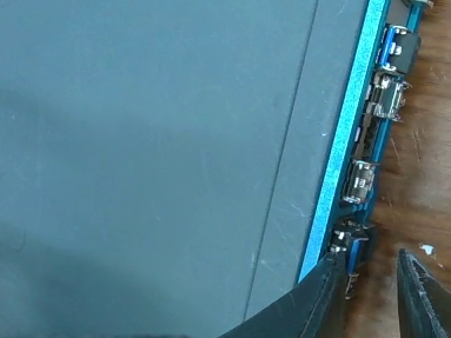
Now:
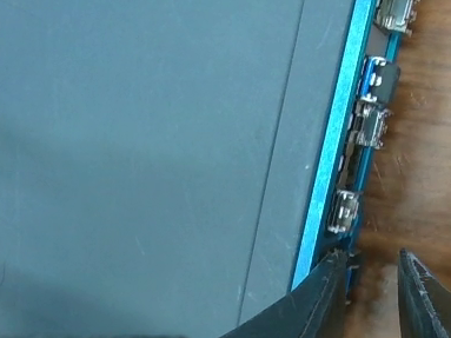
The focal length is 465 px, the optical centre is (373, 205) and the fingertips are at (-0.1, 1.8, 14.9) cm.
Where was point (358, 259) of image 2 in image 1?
[372, 233]
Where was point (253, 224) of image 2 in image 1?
[269, 191]
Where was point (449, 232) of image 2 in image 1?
out of view
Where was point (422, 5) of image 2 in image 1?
out of view
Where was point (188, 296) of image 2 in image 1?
[203, 262]
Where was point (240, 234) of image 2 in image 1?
[256, 202]
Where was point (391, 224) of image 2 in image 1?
[406, 199]
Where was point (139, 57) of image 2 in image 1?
[160, 23]
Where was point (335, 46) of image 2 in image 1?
[355, 12]
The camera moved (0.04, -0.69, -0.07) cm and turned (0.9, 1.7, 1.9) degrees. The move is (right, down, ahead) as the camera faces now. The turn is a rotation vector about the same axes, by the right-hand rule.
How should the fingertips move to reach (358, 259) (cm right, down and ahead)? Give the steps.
Same point in image 1: (372, 233)
Lens distortion: small
With the camera's turn undone = (372, 233) rotated by (-0.9, -1.7, -1.9) degrees = (359, 241)
Shift in y = 241 - 259 = -18 px
Pixels from centre = 241 - 205 = 36 px
Depth = (focal length * move down - pixels from centre * move ahead) / shift = (465 * (-0.69) - 36 * (-0.07)) / (-18) = (-320.85 - (-2.52)) / (-18) = -318.33 / (-18) = 17.7 cm
Right of the camera = (x - centre x) * depth / focal length = (358 - 373) * 17.7 / 465 = -0.6 cm
Down from the camera = (y - centre y) * depth / focal length = (259 - 205) * 17.7 / 465 = 2.1 cm
Offset = (right, down, depth) - fingertips = (-0.6, 2.1, 17.7) - (-0.1, 1.8, 14.9) = (-0.5, 0.3, 2.8) cm
Is that point where the fingertips would close? no
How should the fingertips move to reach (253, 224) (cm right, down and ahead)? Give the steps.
Same point in image 1: (269, 191)
Lens distortion: small
With the camera's turn undone = (269, 191) rotated by (-0.9, -1.7, -1.9) degrees = (254, 202)
Shift in y = 202 - 224 = -22 px
Pixels from centre = 202 - 205 = -3 px
Depth = (focal length * move down - pixels from centre * move ahead) / shift = (465 * (-0.69) - (-3) * (-0.07)) / (-22) = (-320.85 - 0.21) / (-22) = -321.06 / (-22) = 14.6 cm
Right of the camera = (x - centre x) * depth / focal length = (253 - 373) * 14.6 / 465 = -3.8 cm
Down from the camera = (y - centre y) * depth / focal length = (224 - 205) * 14.6 / 465 = 0.6 cm
Offset = (right, down, depth) - fingertips = (-3.8, 0.6, 14.6) - (-0.1, 1.8, 14.9) = (-3.7, -1.2, -0.3) cm
Is that point where the fingertips would close? maybe
